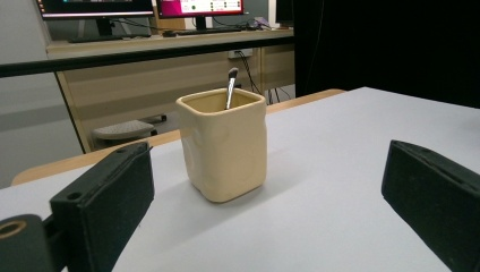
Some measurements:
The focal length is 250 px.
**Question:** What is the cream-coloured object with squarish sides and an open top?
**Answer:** A cup or holder

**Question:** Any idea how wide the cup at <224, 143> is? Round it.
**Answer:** 10 cm wide.

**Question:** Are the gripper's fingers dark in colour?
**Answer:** Yes, they are dark.

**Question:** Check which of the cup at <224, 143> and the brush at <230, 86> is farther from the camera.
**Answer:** The brush lies farther out.

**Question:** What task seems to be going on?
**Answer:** The gripper seems to be about to pick something up or put something down on the white surface.

